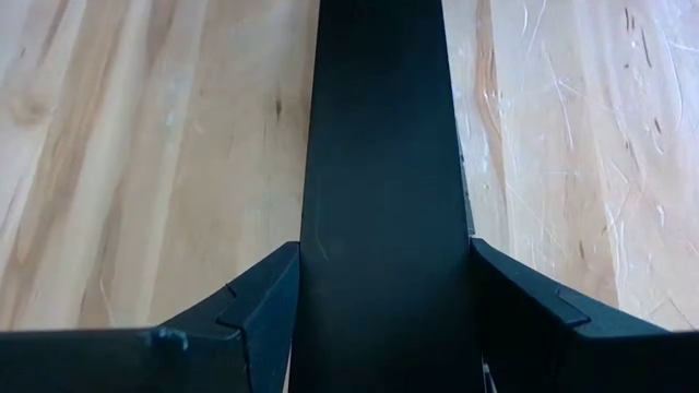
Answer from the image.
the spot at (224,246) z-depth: 18 centimetres.
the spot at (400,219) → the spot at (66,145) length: 22 centimetres.
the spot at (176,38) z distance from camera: 22 centimetres.
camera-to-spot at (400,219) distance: 10 centimetres.
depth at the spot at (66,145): 21 centimetres.
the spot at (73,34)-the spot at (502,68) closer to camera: The spot at (502,68).
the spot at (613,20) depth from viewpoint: 19 centimetres.
